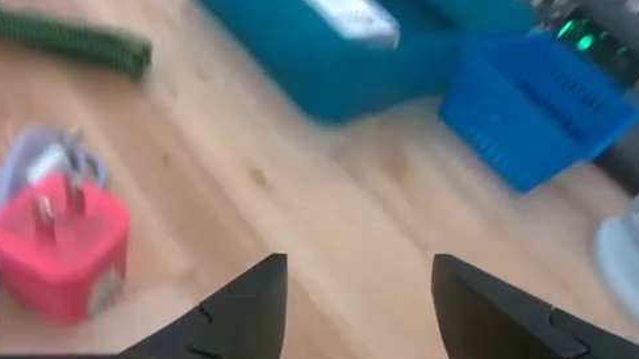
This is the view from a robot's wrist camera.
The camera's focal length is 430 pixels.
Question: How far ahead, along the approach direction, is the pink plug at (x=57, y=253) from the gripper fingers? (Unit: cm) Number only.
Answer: 2.1

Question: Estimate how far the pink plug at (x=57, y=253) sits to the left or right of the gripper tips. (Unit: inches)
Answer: left: 3.6

